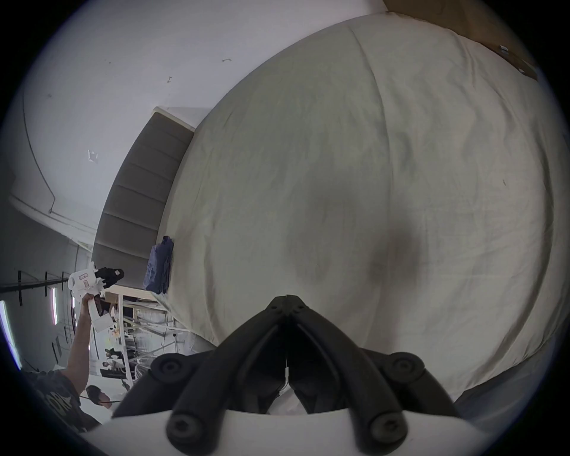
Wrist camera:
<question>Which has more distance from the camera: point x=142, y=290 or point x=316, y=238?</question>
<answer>point x=142, y=290</answer>
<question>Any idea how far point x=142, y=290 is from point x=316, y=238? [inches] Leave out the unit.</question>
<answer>36.4</answer>
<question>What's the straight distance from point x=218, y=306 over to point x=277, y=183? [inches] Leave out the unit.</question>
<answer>8.5</answer>
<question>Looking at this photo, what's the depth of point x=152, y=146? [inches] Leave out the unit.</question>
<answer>29.5</answer>
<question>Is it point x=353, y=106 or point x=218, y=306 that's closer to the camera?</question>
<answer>point x=353, y=106</answer>
